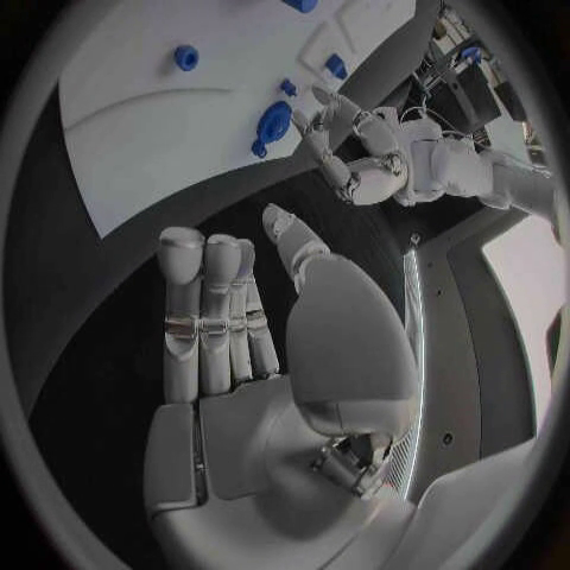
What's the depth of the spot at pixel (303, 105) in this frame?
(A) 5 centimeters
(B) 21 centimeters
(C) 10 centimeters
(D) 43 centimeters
B

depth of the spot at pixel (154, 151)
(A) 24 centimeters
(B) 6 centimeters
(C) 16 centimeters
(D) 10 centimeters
D

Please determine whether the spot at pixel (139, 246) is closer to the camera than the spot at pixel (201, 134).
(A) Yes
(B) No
B

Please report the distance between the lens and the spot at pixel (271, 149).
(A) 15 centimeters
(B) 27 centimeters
B

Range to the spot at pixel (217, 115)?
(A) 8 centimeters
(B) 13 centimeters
B

